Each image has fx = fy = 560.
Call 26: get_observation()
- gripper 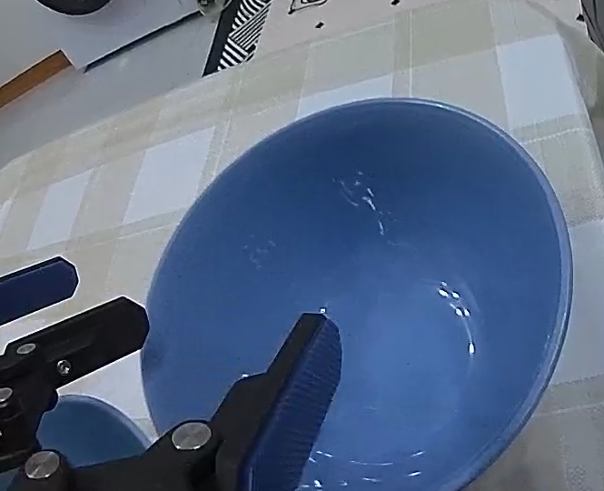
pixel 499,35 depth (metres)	0.377
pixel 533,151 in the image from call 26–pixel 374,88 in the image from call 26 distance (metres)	0.143
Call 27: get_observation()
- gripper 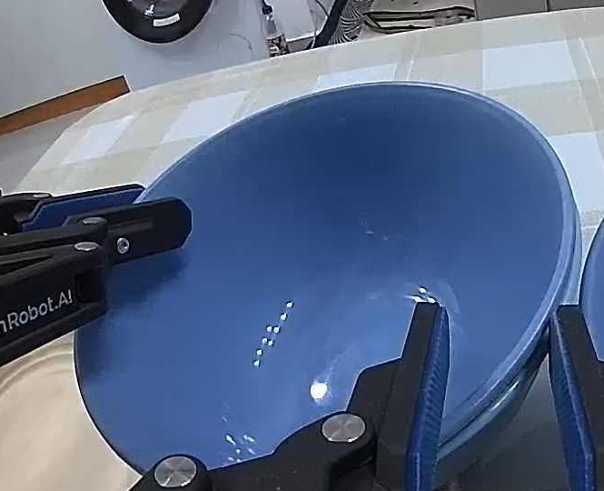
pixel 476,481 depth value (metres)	0.213
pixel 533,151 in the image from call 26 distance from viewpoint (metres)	0.308
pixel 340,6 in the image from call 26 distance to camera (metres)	1.454
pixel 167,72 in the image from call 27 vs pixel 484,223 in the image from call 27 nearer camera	pixel 484,223 in the image from call 27
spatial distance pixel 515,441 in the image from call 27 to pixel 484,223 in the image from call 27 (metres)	0.098
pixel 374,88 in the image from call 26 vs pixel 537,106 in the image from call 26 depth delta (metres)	0.080
